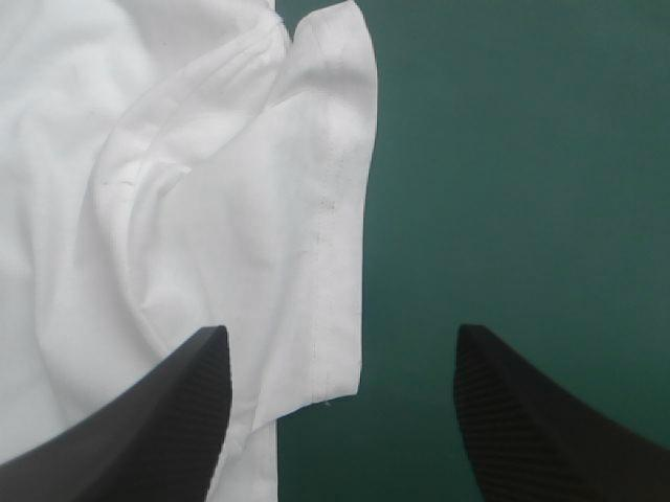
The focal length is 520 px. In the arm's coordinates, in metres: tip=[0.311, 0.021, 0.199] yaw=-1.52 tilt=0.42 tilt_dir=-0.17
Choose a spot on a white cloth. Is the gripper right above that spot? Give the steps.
White cloth: at (186, 149)
Where the gripper would land: (310, 307)
Offset right in the picture ≈ -0.057 m
Offset up in the picture ≈ 0.070 m
Picture right, in the arm's axes = (cos(yaw), sin(yaw)) = (cos(-1.52), sin(-1.52)) = (0.051, -0.999)
Picture up, in the arm's axes = (-sin(yaw), cos(yaw)) = (0.999, 0.051)
Move = offset right × picture right + offset up × picture up = -0.057 × (0.051, -0.999) + 0.070 × (0.999, 0.051) = (0.067, 0.061) m
Target = tip + move = (0.311, 0.021) + (0.067, 0.061) = (0.378, 0.082) m
Distance to move = √(0.067² + 0.061²) = 0.091 m
Lined up (within 0.02 m)? 0.091 ≥ 0.02, so no
